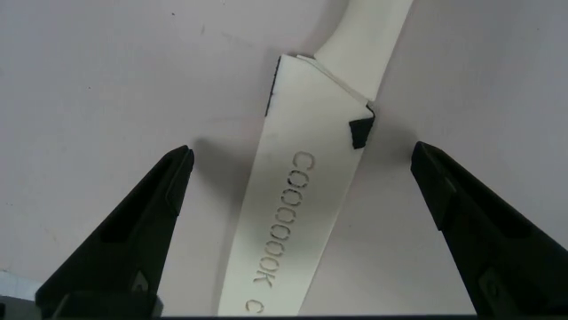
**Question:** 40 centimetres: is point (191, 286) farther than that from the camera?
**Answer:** nope

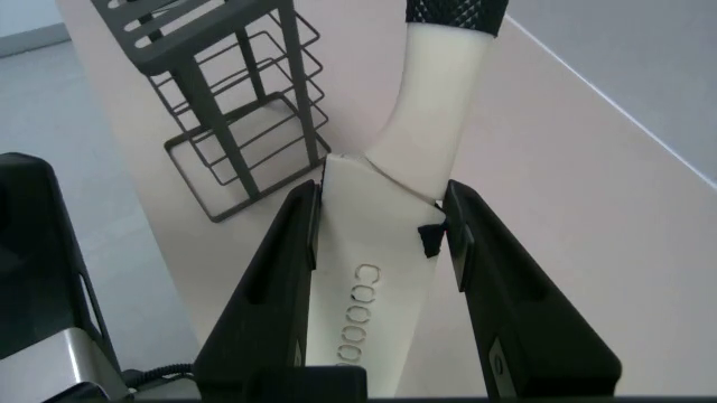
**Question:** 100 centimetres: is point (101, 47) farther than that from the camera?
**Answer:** nope

